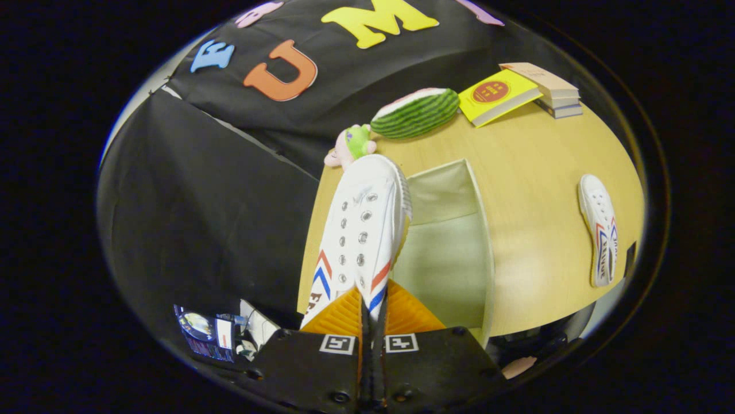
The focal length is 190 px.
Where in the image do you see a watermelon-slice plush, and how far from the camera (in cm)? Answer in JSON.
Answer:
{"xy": [414, 112], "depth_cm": 44.1}

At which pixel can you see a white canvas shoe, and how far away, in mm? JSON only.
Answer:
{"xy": [359, 230], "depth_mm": 144}

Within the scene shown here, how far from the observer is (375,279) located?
11.7 cm

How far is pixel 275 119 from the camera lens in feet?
2.415

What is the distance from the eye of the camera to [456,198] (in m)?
0.294

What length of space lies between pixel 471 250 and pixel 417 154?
1.132ft

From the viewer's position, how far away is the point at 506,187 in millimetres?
320

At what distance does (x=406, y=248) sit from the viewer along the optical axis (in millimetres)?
399

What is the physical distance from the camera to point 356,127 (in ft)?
1.934

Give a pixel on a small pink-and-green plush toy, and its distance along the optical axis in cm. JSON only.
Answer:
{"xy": [352, 145], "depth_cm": 57.3}

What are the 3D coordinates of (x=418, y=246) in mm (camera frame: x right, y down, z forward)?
(95, 77, 384)

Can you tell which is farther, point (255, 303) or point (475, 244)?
point (255, 303)

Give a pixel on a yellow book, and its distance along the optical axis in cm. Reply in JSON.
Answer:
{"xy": [499, 94], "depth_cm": 32.4}

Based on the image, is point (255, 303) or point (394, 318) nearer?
point (394, 318)

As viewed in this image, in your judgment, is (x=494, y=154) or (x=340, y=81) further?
(x=340, y=81)

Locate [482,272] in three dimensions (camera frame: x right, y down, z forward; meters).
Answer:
(0.195, 0.120, 0.282)

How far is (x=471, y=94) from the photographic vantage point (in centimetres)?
41.9

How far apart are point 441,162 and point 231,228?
953 mm

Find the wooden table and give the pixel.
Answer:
(539,230)

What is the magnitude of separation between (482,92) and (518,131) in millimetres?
187

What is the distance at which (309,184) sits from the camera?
3.454 ft

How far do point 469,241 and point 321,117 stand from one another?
0.826m

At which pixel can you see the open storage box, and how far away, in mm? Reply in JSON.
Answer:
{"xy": [453, 253], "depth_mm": 332}
